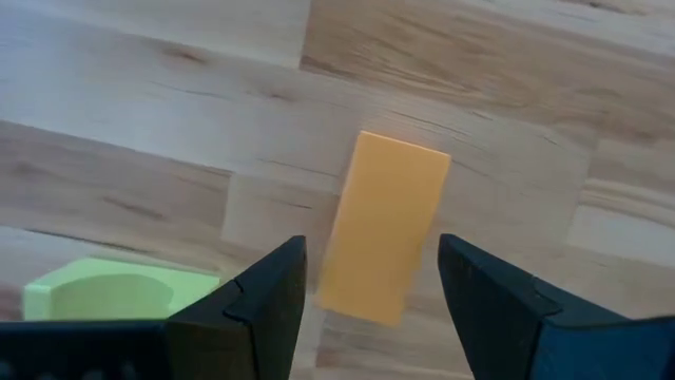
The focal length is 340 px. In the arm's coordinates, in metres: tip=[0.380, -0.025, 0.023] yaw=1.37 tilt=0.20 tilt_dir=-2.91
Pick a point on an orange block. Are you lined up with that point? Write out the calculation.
Orange block: pixel (382, 228)
Spot straight below the gripper: (377, 242)
Gap right in the picture ≈ 0.001 m
Gap up in the picture ≈ 0.004 m
Picture right, in the arm's axes = (cos(yaw), sin(yaw)) = (cos(1.37), sin(1.37)) = (0.199, 0.980)
Picture up, in the arm's axes = (-sin(yaw), cos(yaw)) = (-0.980, 0.199)
Move = gap right × picture right + gap up × picture up = 0.001 × (0.199, 0.980) + 0.004 × (-0.980, 0.199) = (-0.004, 0.002) m
Target = tip + move = (0.380, -0.025) + (-0.004, 0.002) = (0.376, -0.023) m
Length of the move = √((-0.004)² + 0.002²) = 0.004 m
Lined up (within 0.02 m)? 0.004 < 0.02, so yes
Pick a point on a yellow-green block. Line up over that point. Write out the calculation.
Yellow-green block: pixel (116, 290)
Spot straight below the gripper: (377, 242)
Gap right in the picture ≈ -0.102 m
Gap up in the picture ≈ -0.025 m
Picture right, in the arm's axes = (cos(yaw), sin(yaw)) = (cos(1.37), sin(1.37)) = (0.199, 0.980)
Picture up, in the arm's axes = (-sin(yaw), cos(yaw)) = (-0.980, 0.199)
Move = gap right × picture right + gap up × picture up = -0.102 × (0.199, 0.980) + (-0.025) × (-0.980, 0.199) = (0.004, -0.105) m
Target = tip + move = (0.380, -0.025) + (0.004, -0.105) = (0.384, -0.130) m
Length of the move = √(0.004² + (-0.105)²) = 0.105 m
Lined up before the move (within 0.02 m)? 0.105 ≥ 0.02, so no
